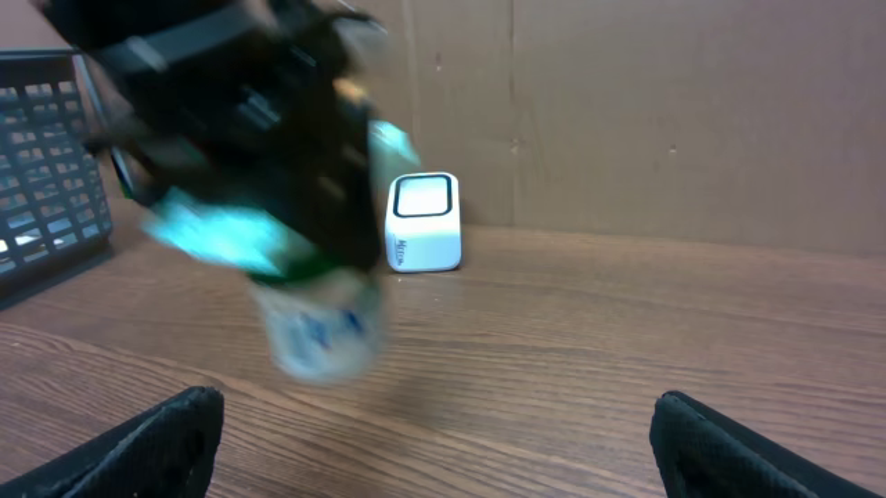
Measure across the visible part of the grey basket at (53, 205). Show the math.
Physical size ≈ 27.1 cm
Opposite edges: (56, 50), (56, 269)
Size in the image = 269 − 50 = 219 px
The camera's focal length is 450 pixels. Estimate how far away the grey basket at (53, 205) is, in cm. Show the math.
Depth = focal length × physical size / size in the image = 450 × 27.1 / 219 = 55.7 cm
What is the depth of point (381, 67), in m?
0.627
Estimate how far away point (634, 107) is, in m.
0.527
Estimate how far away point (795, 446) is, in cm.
28.9
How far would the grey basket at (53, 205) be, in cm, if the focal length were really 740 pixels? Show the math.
Depth = focal length × physical size / size in the image = 740 × 27.1 / 219 = 91.6 cm
